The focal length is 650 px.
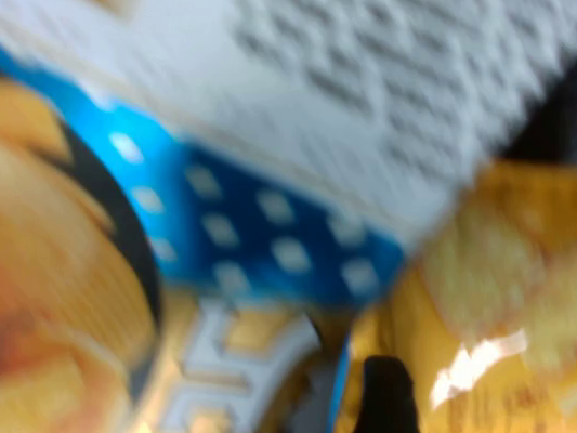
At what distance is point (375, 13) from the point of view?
0.264ft

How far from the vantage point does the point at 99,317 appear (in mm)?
89

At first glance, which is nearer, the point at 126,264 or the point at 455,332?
the point at 126,264

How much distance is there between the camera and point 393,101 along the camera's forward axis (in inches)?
3.26

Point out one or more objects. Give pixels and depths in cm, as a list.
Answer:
- yellow packet [515,299]: 11.6 cm
- blue-and-white bag [278,234]: 8.7 cm

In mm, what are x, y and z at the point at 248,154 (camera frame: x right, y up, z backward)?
(-5, 8, -83)

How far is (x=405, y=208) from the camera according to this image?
0.088m

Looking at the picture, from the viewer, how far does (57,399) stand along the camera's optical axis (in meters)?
0.092

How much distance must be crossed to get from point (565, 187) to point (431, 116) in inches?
1.80

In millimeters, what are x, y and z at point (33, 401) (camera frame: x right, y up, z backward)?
(-36, -26, -91)

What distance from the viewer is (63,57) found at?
0.253ft

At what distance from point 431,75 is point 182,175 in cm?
3.4

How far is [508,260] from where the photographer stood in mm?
115

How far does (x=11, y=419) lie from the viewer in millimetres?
92

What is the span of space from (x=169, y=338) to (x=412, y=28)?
0.052 m

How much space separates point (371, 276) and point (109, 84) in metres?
0.042

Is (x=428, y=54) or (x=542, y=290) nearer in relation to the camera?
(x=428, y=54)
